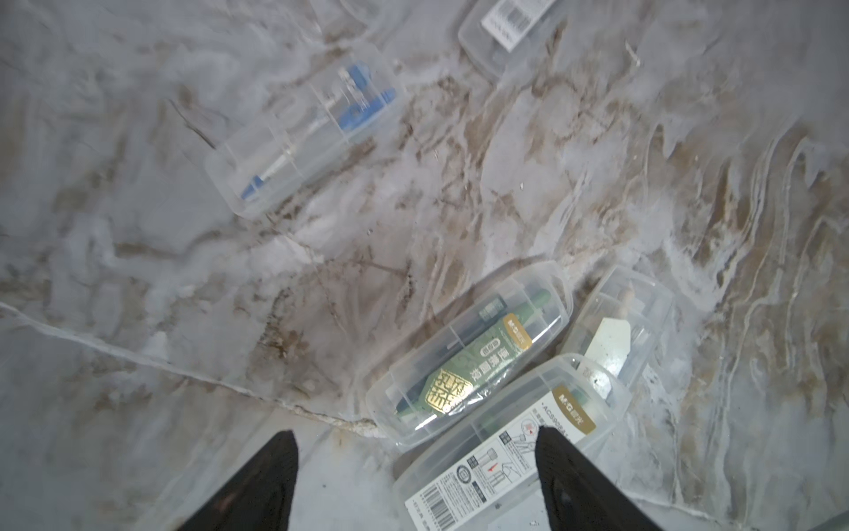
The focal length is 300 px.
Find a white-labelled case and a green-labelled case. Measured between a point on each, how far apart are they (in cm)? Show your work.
White-labelled case: pixel (495, 451), depth ≈ 15.9 cm
Green-labelled case: pixel (468, 354), depth ≈ 17.3 cm
Difference in the image plane ≈ 4.6 cm
Depth difference = 17.3 - 15.9 = 1.4 cm
Straight-line distance = √(difference in the image plane² + depth difference²) = √(4.6² + 1.4²) = 4.8 cm
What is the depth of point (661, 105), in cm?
19.7
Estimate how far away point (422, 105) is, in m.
0.196
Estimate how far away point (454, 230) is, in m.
0.193
